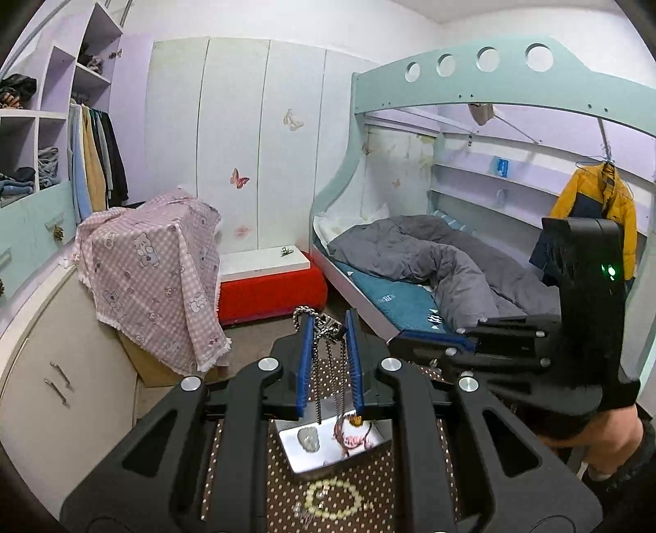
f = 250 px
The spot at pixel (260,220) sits 163.2cm from the camera.
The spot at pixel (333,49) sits 133.7cm from the camera.
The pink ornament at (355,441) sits 28.7cm from the camera.
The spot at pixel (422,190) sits 208.7cm from the camera.
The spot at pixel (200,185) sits 137.0cm from the camera.
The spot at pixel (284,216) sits 169.3cm from the camera.
